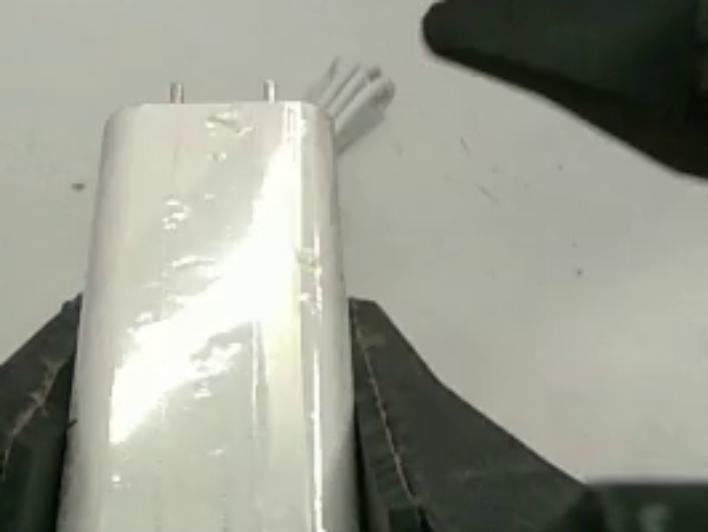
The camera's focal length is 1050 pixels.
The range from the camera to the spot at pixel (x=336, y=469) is 4in.
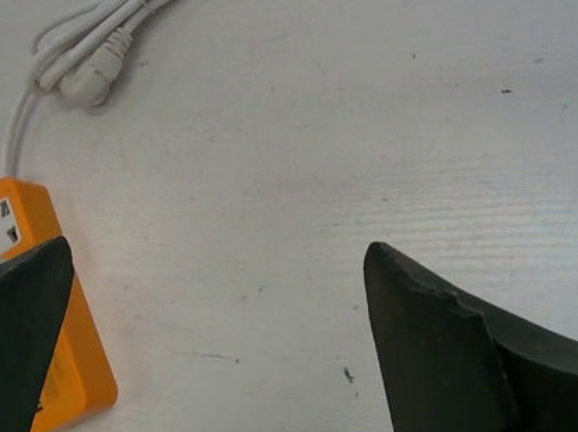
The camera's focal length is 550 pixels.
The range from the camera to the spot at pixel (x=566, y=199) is 11in.
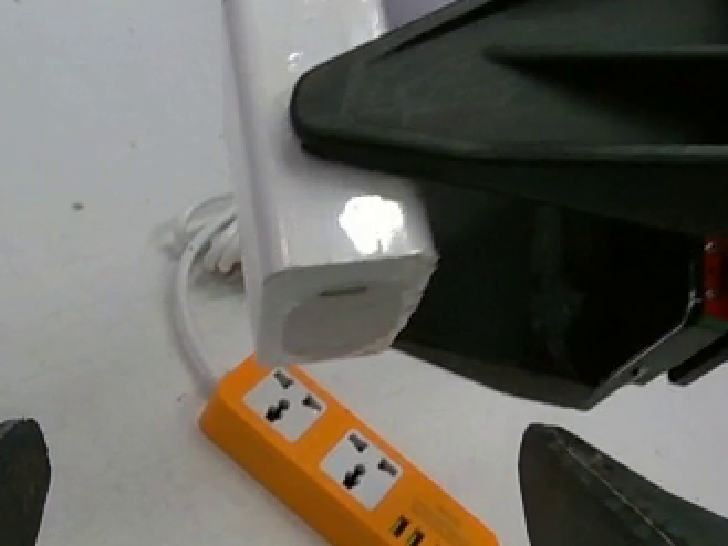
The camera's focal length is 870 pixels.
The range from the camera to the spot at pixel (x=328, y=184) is 6in.
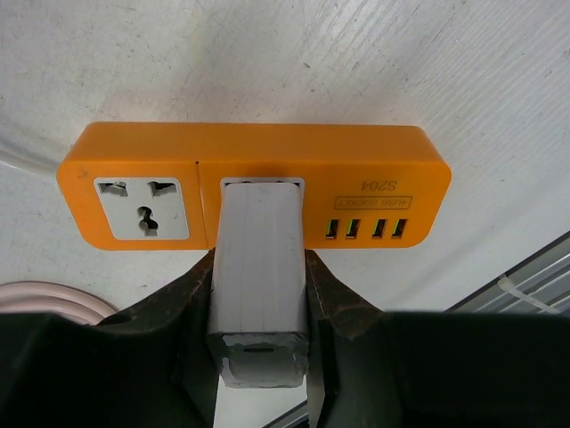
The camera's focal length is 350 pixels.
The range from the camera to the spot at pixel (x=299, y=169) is 5in.
